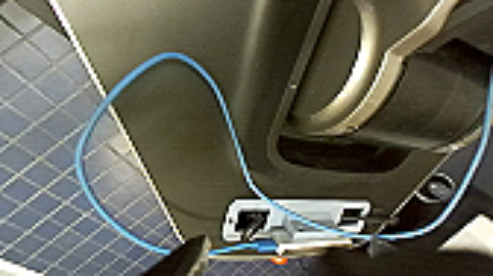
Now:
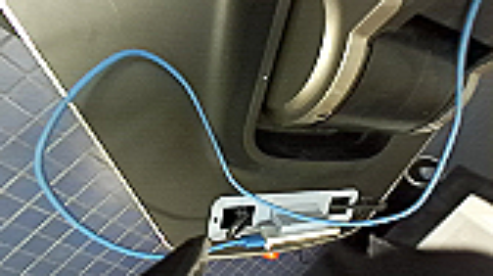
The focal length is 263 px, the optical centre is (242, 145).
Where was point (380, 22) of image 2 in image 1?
[417, 43]
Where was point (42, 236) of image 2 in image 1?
[54, 221]
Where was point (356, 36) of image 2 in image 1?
[391, 56]
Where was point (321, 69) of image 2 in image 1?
[353, 83]
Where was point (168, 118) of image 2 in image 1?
[196, 120]
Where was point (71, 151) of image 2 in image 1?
[89, 141]
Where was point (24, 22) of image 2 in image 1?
[71, 19]
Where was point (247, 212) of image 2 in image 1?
[262, 216]
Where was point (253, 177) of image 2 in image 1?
[271, 182]
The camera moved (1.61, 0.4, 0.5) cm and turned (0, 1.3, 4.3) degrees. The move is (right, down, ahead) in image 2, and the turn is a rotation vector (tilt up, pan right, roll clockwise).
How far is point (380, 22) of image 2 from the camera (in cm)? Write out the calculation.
In image 1: (417, 43)
Lens distortion: small
Without the rotation = (417, 43) rotated by (0, -1.3, -4.3) degrees = (401, 32)
Parallax in x = 401 − 380 = 21 px
Pixels from centre = 401 − 242 = 159 px
Depth = (focal length × move right − pixels from centre × move ahead) / parallax = (263 × 1.61 − 159 × 0.5) / 21 = (423.43 − 79.5) / 21 = 343.93 / 21 = 16.4 cm
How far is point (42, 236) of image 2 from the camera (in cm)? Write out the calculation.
In image 1: (54, 221)
Lens distortion: small
Without the rotation = (54, 221) rotated by (0, -1.3, -4.3) degrees = (51, 237)
Parallax in x = 51 − 42 = 9 px, too small to triangulate
Depth by eye ≈ 57.4 cm
